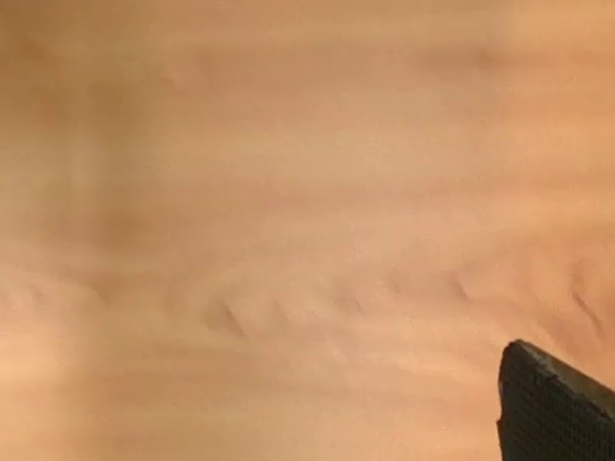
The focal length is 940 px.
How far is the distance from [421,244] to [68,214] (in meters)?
0.106

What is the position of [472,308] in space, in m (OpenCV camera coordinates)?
(0.051, 0.024, 0.297)

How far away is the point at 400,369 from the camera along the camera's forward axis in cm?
29.7

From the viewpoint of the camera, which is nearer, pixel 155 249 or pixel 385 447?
pixel 155 249

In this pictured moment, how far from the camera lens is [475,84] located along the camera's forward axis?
0.280 meters

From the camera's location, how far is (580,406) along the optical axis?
11.8 centimetres

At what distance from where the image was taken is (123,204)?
0.264m

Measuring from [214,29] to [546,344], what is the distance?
145 mm

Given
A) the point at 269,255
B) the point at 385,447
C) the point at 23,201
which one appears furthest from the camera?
the point at 385,447

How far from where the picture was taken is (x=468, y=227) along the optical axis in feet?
0.954

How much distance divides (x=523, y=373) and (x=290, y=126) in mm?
144

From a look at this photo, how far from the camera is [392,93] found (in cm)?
27.5

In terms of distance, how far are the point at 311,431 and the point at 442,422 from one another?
4.3 cm

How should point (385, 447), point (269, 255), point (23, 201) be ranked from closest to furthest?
point (23, 201), point (269, 255), point (385, 447)

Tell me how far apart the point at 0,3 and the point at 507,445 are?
0.175m

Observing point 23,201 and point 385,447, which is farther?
point 385,447

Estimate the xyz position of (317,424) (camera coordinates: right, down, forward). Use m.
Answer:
(0.003, 0.061, 0.294)

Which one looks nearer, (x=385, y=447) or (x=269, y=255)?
(x=269, y=255)

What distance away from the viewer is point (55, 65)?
0.251m

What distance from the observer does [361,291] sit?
28.7 centimetres

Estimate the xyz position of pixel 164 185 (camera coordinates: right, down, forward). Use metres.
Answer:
(-0.041, -0.013, 0.265)

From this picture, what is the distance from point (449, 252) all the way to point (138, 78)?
0.107 metres

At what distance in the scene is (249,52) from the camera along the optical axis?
0.263 meters
